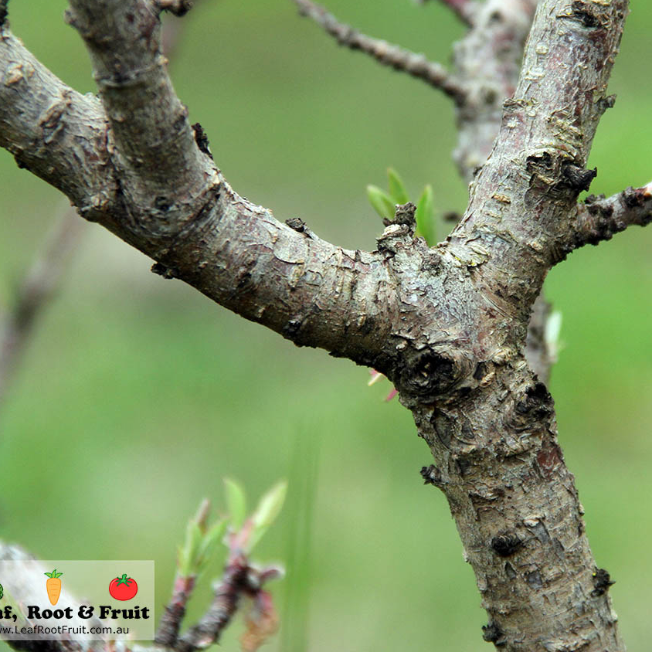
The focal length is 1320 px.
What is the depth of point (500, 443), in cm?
34.3
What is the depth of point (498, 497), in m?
0.345
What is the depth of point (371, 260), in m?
0.346
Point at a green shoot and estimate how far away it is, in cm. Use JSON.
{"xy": [402, 198], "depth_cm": 41.6}
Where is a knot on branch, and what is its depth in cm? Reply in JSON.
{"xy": [428, 374], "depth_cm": 34.2}
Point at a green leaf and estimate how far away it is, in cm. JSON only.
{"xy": [267, 512], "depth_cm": 42.1}
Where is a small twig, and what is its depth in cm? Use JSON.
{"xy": [337, 26], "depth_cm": 47.8}
